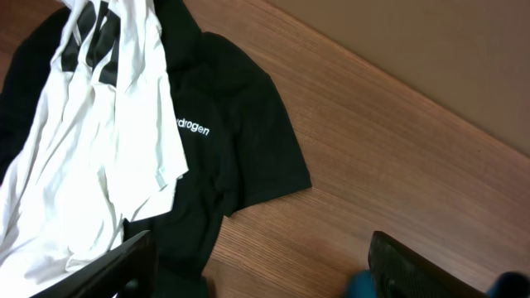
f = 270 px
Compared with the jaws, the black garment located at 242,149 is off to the left.
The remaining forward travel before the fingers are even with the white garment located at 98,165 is 0.191 m.
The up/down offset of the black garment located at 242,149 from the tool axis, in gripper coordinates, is 0.089 m down.
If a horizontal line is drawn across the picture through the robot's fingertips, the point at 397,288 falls below it.
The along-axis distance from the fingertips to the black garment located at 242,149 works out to 0.258 m.
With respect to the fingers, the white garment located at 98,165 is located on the left.
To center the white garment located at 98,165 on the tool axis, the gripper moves 0.189 m to the left and 0.077 m down.
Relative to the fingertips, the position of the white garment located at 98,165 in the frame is higher.
